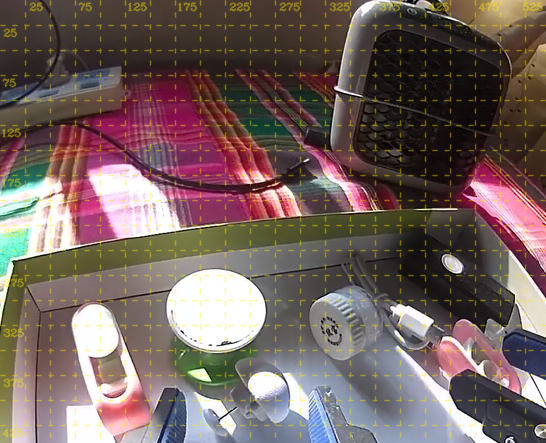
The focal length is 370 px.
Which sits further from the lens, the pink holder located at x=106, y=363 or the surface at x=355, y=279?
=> surface at x=355, y=279
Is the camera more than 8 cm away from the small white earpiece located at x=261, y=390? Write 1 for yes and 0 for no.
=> 1
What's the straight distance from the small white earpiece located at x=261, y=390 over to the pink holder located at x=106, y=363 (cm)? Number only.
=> 5
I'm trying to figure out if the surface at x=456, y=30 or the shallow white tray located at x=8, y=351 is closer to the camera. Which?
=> shallow white tray located at x=8, y=351
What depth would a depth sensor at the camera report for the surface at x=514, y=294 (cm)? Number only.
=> 17
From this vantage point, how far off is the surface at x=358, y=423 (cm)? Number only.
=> 13
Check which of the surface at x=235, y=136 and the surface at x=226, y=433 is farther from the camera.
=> surface at x=235, y=136
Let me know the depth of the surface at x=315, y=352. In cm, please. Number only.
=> 15
